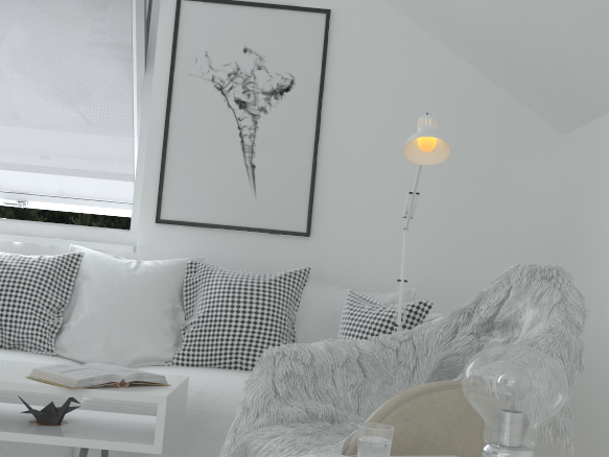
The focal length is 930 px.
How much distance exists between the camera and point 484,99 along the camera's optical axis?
4339mm

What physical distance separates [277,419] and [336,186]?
2.00 meters

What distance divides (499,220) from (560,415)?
6.84 ft

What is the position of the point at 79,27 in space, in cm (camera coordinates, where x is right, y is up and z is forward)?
(-106, 95, 444)

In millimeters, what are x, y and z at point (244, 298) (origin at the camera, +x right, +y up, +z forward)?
(-241, -287, 3766)

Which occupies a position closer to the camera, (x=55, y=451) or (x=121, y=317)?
(x=55, y=451)

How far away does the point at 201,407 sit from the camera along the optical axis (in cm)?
324

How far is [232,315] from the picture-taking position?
146 inches

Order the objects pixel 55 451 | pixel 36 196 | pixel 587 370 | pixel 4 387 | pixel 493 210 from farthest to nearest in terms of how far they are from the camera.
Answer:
pixel 36 196, pixel 493 210, pixel 587 370, pixel 55 451, pixel 4 387

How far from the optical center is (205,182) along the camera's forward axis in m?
4.33

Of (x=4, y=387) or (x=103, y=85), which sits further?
(x=103, y=85)

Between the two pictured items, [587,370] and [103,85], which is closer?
[587,370]

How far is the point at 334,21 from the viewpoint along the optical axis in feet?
14.3

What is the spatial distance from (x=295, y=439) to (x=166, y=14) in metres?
2.68

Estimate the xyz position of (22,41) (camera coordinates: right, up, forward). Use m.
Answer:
(-1.35, 0.90, 4.49)

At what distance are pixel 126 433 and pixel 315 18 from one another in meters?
2.38

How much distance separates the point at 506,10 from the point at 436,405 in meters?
1.94

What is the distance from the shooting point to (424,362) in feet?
8.64

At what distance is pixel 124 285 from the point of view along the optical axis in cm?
382

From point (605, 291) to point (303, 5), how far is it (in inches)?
75.9

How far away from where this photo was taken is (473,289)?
14.1 ft

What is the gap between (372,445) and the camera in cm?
167

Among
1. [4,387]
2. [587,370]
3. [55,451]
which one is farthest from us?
[587,370]
